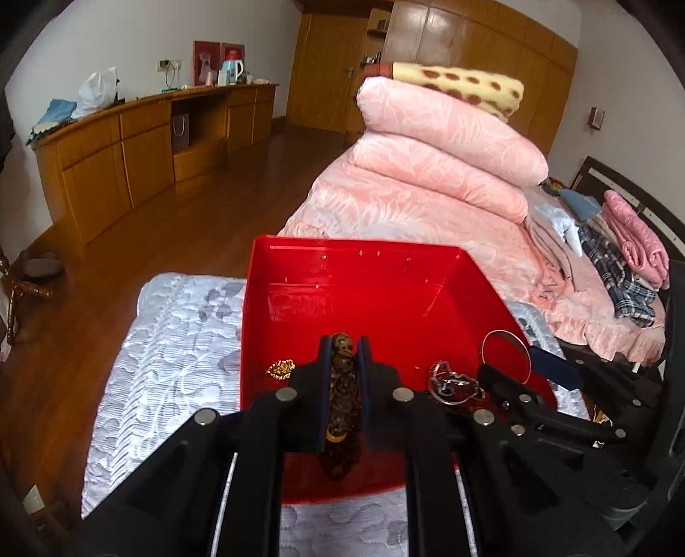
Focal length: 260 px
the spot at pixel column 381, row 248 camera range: 28.5 cm
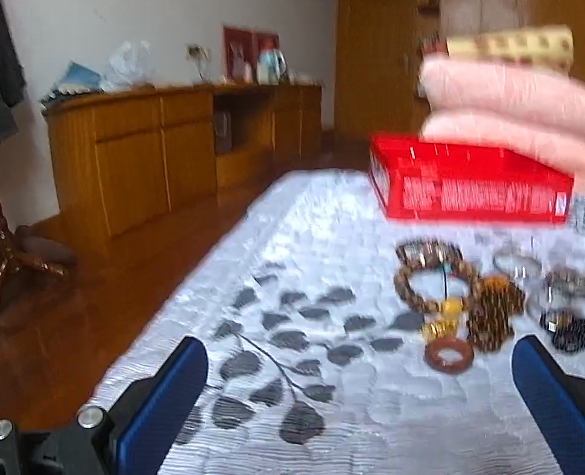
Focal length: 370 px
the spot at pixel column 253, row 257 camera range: 33.0 cm
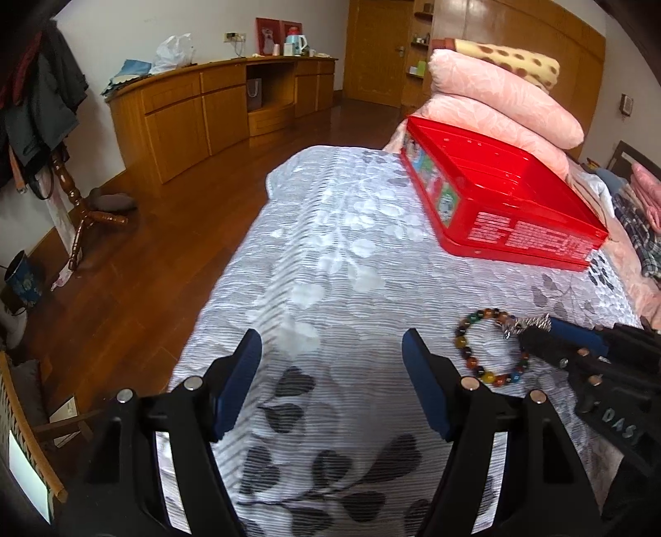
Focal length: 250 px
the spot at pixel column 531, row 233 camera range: 17.4 cm
